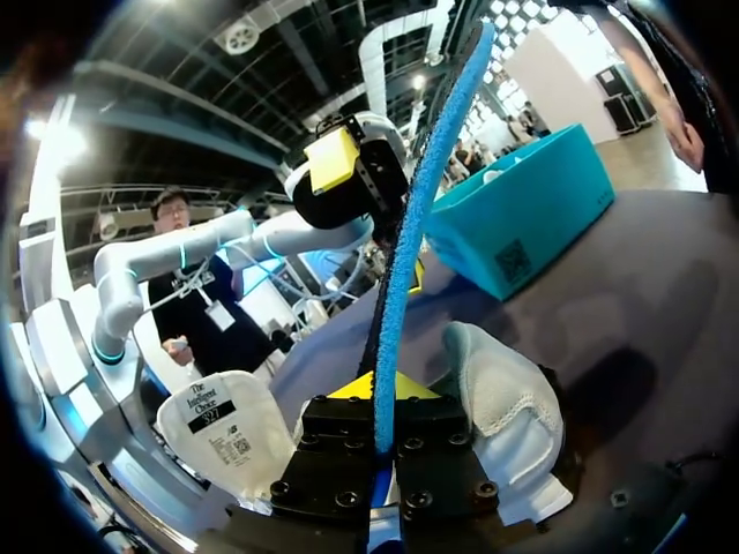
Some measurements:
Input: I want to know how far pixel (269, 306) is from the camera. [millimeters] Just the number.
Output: 3754
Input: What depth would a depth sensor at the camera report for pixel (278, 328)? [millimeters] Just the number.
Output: 3557
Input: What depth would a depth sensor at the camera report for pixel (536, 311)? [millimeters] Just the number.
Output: 231
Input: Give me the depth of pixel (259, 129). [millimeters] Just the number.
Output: 4538
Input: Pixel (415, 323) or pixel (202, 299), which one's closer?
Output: pixel (415, 323)
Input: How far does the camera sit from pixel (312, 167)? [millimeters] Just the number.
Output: 115
